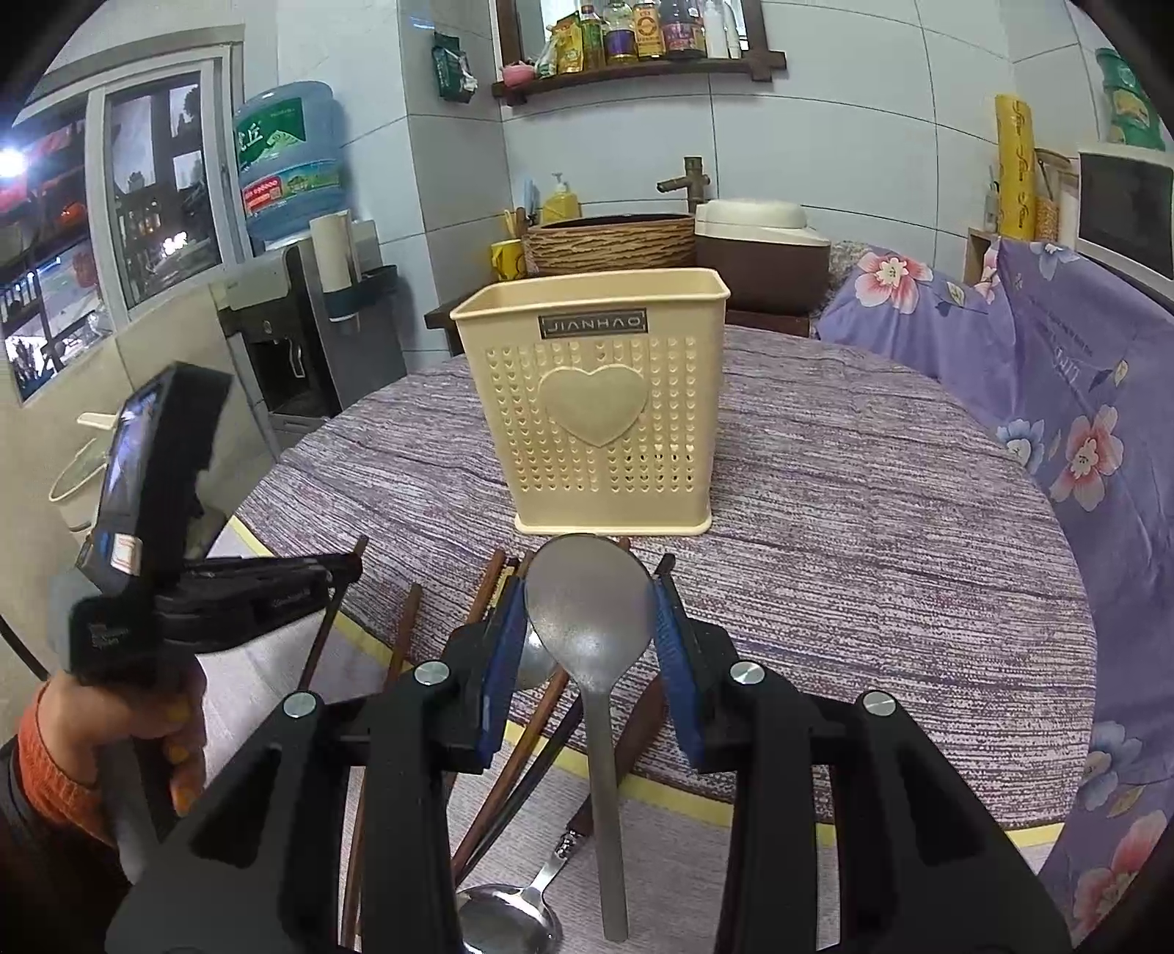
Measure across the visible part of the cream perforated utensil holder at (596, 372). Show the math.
Physical span: about 12.9 cm
Opposite edges: (481, 401), (717, 401)
Span in pixels = 717 - 481 = 236 px
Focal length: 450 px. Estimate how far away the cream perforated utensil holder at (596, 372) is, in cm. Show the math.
Depth = focal length * physical span / span in pixels = 450 * 12.9 / 236 = 24.6 cm
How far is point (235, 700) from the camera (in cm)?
19.4
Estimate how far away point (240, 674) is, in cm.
21.1
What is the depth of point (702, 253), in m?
0.679
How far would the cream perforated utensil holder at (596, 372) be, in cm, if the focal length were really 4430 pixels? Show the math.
Depth = focal length * physical span / span in pixels = 4430 * 12.9 / 236 = 242.1 cm
